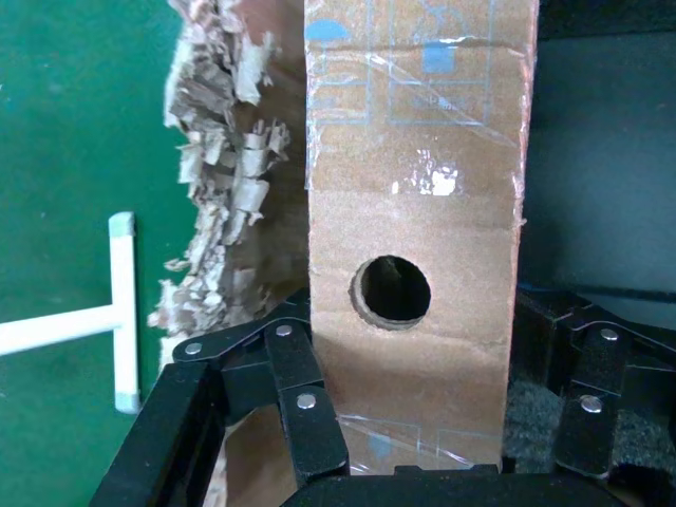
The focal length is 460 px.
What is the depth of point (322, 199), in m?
0.117
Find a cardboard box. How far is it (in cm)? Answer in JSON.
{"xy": [420, 63], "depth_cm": 10.4}
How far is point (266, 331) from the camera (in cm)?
12.4
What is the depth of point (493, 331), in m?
0.114
